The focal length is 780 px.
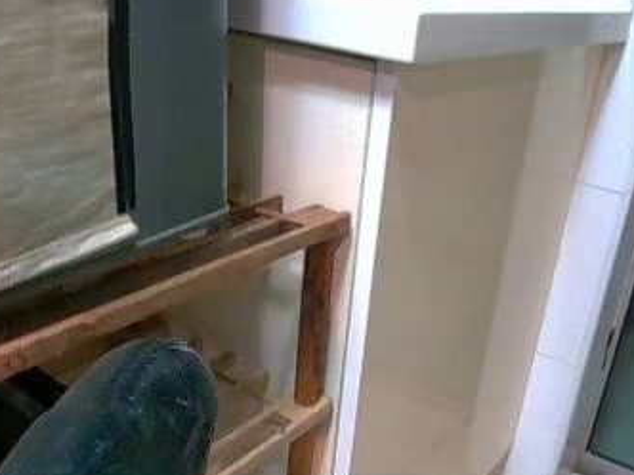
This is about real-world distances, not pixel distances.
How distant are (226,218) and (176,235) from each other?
2.40 inches

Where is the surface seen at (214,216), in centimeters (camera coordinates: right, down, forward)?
(-7.0, -1.3, 55.2)

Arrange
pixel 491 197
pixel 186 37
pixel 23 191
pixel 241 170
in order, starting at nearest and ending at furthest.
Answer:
pixel 23 191 < pixel 186 37 < pixel 241 170 < pixel 491 197

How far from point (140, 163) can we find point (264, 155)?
0.23 metres

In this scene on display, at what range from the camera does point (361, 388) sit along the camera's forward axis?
70.1 cm

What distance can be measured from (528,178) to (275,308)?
14.85 inches

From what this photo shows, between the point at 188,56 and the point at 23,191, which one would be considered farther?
the point at 188,56

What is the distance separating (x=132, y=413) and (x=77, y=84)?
367 millimetres

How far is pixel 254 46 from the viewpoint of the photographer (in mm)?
658

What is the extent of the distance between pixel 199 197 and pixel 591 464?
1010 millimetres

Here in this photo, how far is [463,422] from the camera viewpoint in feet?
3.15

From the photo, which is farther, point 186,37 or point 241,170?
point 241,170

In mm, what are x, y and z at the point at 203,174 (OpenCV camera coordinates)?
(-74, -40, 529)

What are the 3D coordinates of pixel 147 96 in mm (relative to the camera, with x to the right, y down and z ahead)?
(-96, -80, 465)

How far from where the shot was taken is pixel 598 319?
1.08 m

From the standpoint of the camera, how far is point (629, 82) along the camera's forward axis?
988 mm

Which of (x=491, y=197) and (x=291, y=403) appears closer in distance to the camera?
(x=291, y=403)

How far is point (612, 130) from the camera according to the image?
39.69 inches

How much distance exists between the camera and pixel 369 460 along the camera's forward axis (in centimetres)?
76.6

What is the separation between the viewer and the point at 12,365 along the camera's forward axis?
0.41 meters

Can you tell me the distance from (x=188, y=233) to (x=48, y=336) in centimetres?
13.2

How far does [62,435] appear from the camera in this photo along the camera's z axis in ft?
0.24

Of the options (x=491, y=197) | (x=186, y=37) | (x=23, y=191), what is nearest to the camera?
(x=23, y=191)
